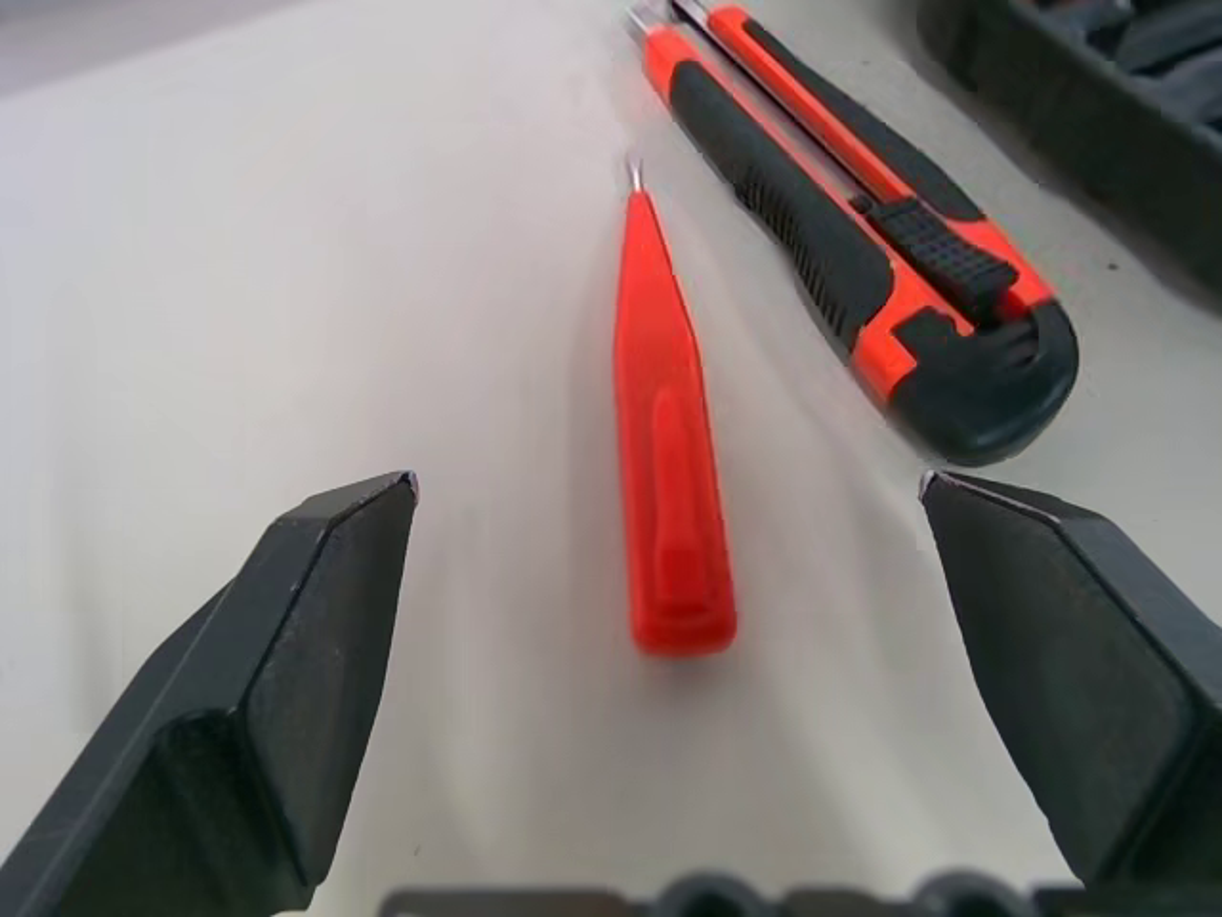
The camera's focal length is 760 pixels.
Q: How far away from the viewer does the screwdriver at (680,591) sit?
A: ~11.5 centimeters.
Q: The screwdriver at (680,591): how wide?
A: ~1.6 centimeters.
